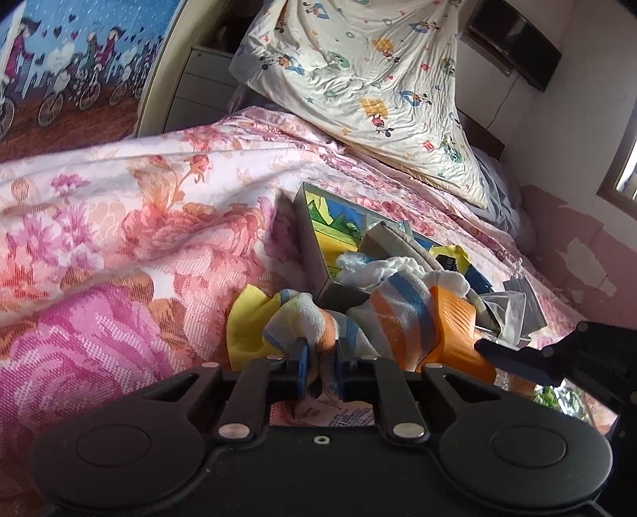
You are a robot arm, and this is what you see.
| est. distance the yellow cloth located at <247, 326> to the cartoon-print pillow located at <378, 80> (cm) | 140.0 |
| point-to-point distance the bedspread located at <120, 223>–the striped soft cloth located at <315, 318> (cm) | 17.8 |
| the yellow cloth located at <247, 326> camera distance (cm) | 20.5 |
